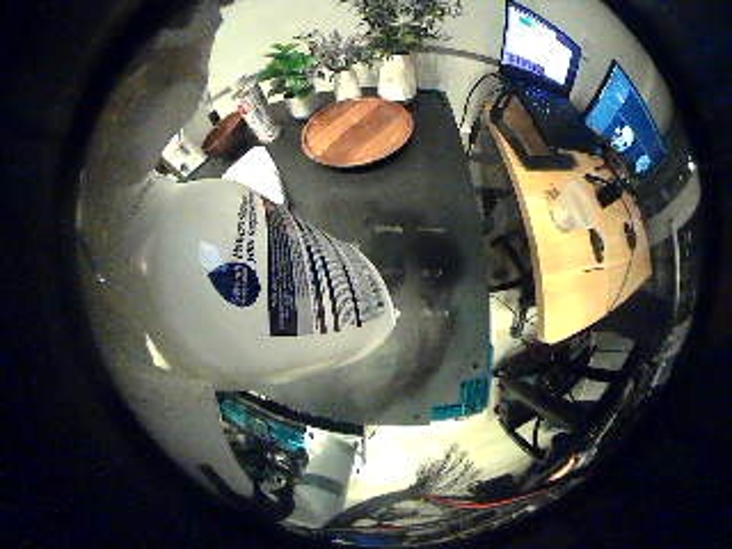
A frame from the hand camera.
* **closest to lens, pixel (x=433, y=266) or pixel (x=330, y=120):** Pixel (x=433, y=266).
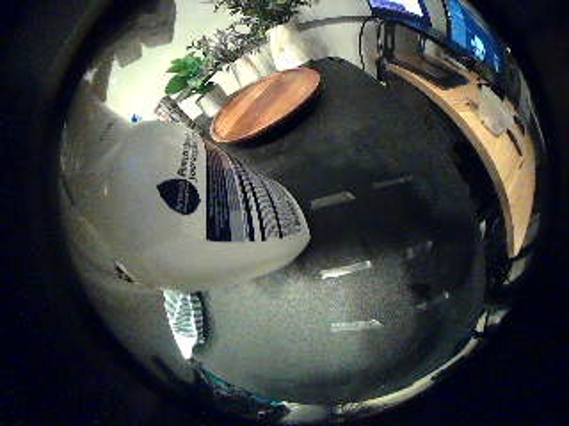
* **closest to lens, pixel (x=308, y=286) or pixel (x=278, y=98):** Pixel (x=308, y=286).
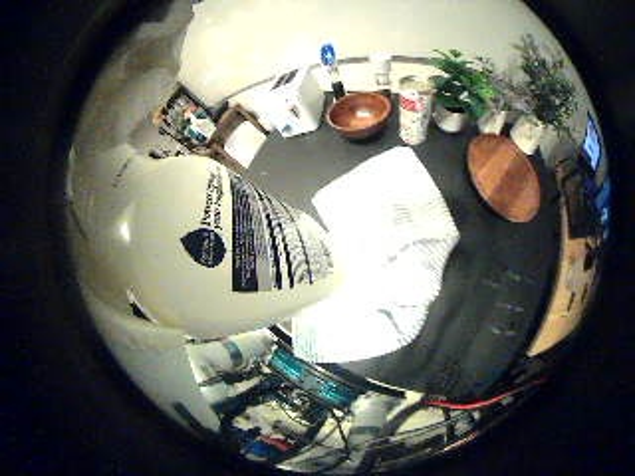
* **closest to lens, pixel (x=443, y=237) or pixel (x=276, y=193):** Pixel (x=443, y=237).
